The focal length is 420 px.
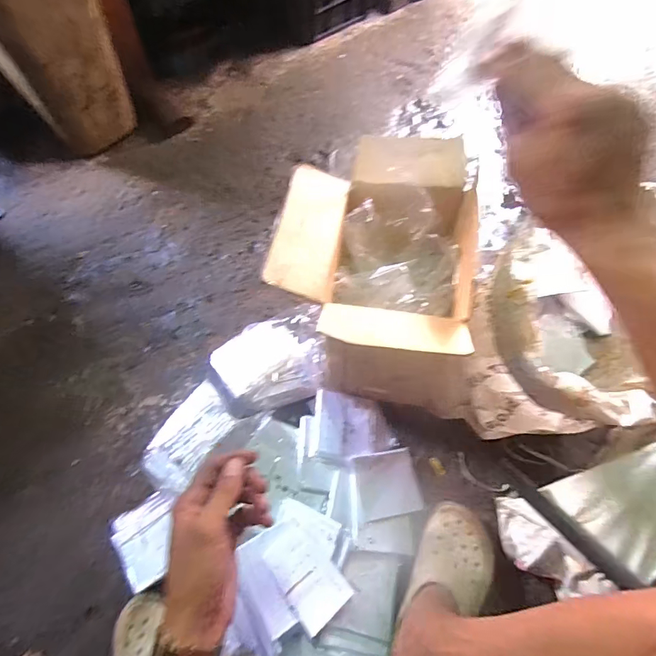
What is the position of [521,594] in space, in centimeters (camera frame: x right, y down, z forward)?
(28.9, 40.0, 70.8)

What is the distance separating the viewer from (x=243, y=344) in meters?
0.853

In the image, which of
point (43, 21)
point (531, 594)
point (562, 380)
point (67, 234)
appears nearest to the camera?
point (562, 380)

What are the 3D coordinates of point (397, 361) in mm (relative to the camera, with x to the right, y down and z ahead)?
(130, 61, 828)

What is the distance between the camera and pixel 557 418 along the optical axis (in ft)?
2.240

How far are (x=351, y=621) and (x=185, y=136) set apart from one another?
3.835 ft

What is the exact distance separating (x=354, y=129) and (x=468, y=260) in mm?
759

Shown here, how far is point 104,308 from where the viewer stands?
0.949 metres

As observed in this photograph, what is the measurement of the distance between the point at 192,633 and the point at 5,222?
114.3 centimetres

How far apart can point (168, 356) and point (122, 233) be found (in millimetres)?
377

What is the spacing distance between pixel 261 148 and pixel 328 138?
8.07 inches

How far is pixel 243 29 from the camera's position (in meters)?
1.235

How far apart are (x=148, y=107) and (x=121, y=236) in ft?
1.367

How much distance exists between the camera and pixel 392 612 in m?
0.692

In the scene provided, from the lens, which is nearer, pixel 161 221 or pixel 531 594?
pixel 531 594

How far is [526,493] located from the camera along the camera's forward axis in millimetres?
638

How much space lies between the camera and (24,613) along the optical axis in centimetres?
69.3

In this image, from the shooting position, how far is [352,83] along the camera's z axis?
1287 millimetres

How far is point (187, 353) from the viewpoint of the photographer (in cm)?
88.9

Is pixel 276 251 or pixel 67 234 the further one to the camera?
pixel 67 234

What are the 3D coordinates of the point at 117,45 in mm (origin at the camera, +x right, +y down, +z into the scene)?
(-520, -699, 939)

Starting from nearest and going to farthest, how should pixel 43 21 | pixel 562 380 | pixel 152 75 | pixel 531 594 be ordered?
pixel 562 380, pixel 531 594, pixel 43 21, pixel 152 75
